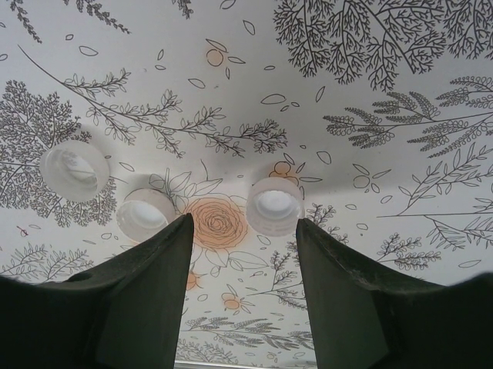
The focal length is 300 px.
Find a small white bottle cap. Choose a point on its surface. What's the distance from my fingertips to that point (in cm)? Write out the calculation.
Where the fingertips would meet: pixel (244, 222), depth ≈ 14.9 cm
Small white bottle cap: pixel (274, 201), depth ≈ 16.0 cm
Ahead = object depth - fingertip depth = 16.0 - 14.9 = 1.1 cm
Right of the fingertips ≈ 1.6 cm
Down from the fingertips ≈ -0.9 cm
Straight-line distance = √(ahead² + right² + down²) = √(1.1² + 1.6² + (-0.9)²) = 2.1 cm
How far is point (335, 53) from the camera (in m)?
0.13
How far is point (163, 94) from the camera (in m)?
0.14
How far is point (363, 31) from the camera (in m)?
0.12
